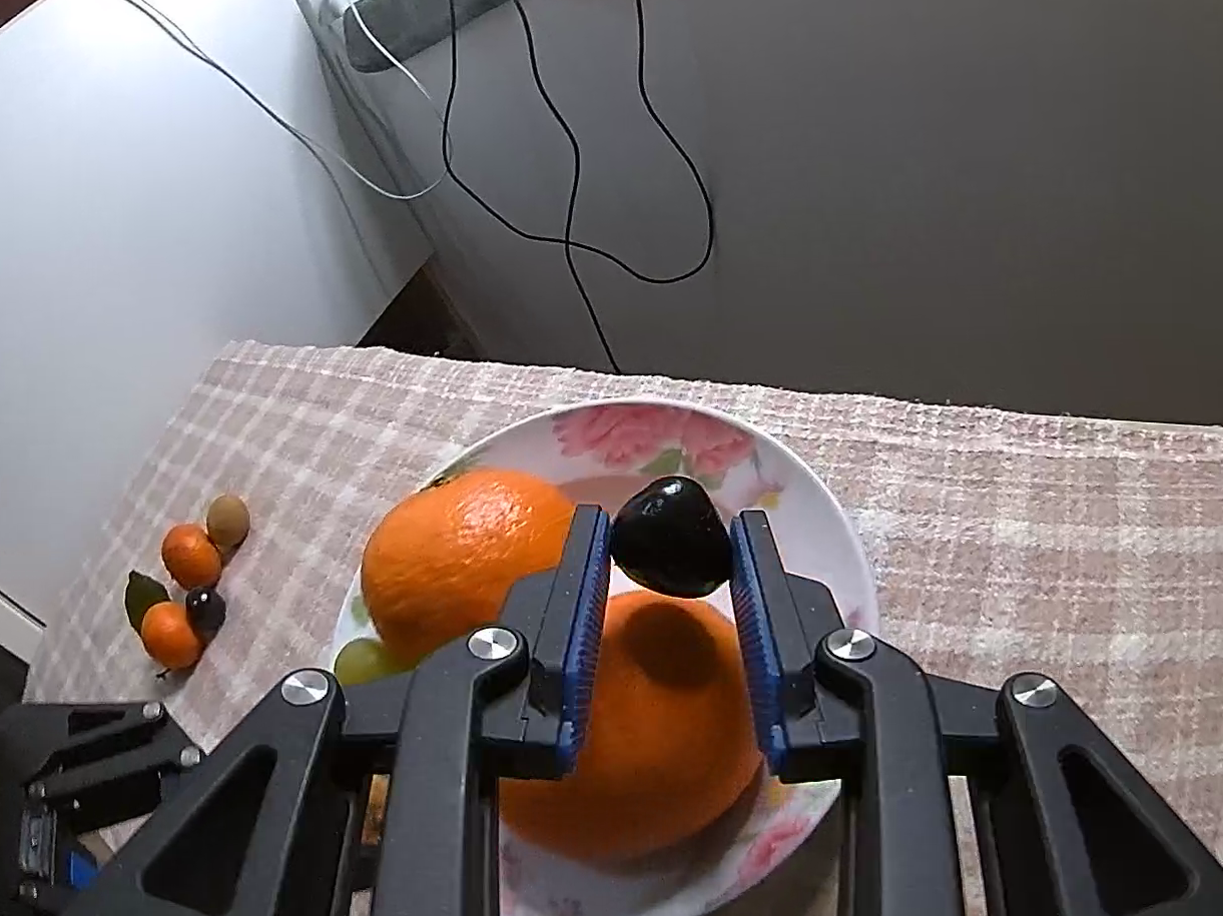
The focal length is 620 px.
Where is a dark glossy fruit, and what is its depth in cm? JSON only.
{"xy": [669, 548], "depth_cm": 11.3}
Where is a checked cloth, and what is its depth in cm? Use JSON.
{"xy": [1110, 571], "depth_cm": 15.1}
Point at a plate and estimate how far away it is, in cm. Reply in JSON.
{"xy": [844, 531], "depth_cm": 16.0}
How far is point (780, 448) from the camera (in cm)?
18.5
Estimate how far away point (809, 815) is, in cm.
11.2
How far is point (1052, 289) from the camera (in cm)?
45.2
